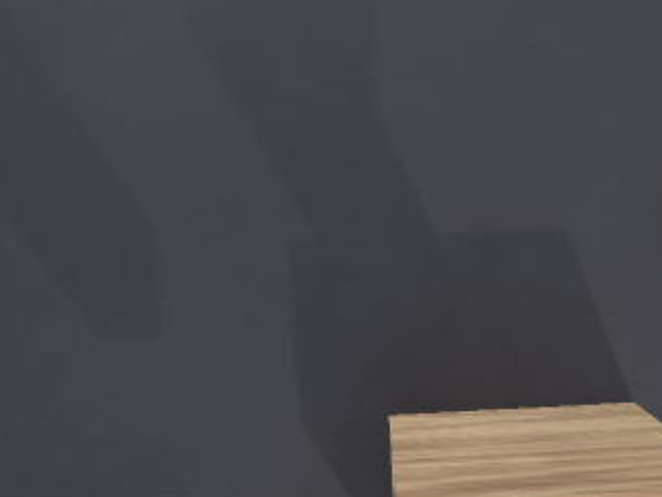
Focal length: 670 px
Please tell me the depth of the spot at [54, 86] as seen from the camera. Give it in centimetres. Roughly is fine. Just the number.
15
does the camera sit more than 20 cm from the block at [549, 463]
nope
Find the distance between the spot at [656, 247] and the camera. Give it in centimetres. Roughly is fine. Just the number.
14
